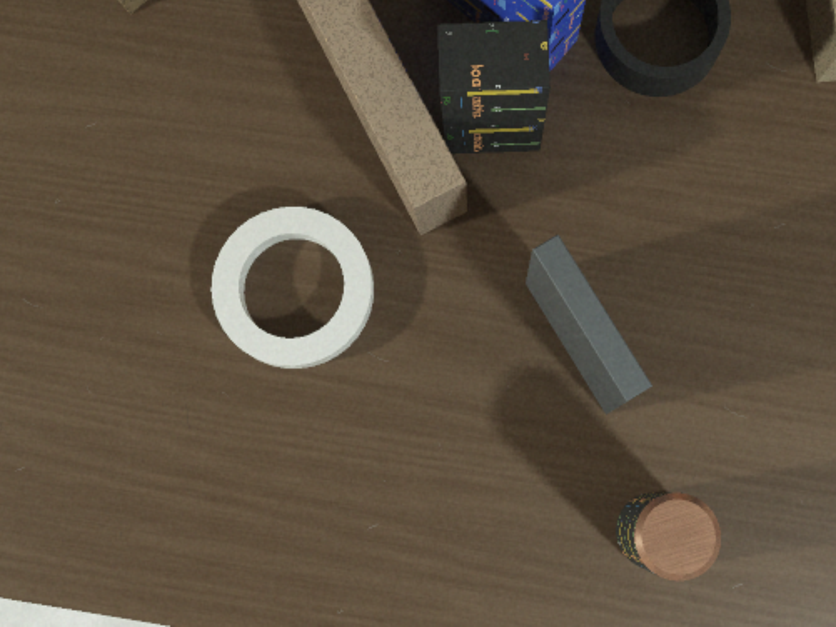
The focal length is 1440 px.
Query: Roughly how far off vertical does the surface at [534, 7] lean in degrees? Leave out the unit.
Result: 0
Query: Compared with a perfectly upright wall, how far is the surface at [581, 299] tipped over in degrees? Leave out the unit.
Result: 90
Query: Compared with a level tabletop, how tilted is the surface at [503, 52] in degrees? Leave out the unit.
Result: 0
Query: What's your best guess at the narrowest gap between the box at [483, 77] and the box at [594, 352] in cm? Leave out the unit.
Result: 8.9
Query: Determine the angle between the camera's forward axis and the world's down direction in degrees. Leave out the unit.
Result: 8
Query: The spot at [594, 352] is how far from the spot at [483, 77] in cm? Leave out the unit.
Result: 18.5
